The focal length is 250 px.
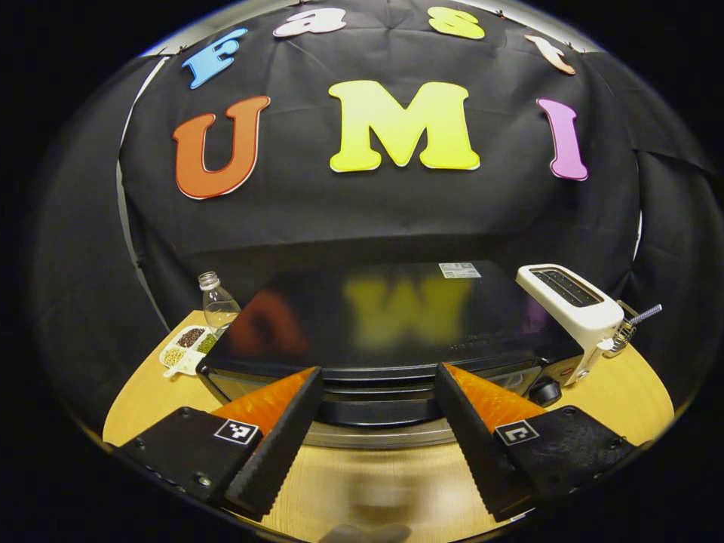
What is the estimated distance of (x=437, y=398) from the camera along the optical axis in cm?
12.7

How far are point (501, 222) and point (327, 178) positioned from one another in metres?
0.41

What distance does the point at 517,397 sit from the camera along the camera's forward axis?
3.38 inches

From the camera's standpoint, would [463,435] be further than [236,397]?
No

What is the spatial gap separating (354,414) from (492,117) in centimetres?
66.5

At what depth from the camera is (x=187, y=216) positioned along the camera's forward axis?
0.52 metres

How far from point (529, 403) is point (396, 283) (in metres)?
0.19

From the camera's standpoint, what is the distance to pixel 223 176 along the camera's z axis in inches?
19.30

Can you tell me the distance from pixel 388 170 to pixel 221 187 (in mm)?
413

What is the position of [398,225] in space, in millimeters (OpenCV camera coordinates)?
(78, -112, 507)

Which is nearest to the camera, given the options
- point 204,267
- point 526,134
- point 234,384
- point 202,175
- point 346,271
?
point 234,384

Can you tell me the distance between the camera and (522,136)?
39.7cm

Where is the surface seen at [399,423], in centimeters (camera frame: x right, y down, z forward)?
(2.2, 11.5, 13.0)

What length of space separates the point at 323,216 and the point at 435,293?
1.185 feet

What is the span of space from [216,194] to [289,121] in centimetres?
27.0

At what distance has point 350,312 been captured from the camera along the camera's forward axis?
21.4 centimetres

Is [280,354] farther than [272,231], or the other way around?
[272,231]

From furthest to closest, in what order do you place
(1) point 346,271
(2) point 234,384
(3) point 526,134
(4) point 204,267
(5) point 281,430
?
(4) point 204,267, (3) point 526,134, (1) point 346,271, (2) point 234,384, (5) point 281,430

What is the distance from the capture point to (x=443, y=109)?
0.42 metres

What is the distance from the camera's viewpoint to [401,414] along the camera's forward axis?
0.14 m

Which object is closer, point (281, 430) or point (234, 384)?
point (281, 430)

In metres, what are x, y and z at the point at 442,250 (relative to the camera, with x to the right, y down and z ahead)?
(0.179, -0.055, 0.515)

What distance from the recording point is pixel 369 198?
1.630ft
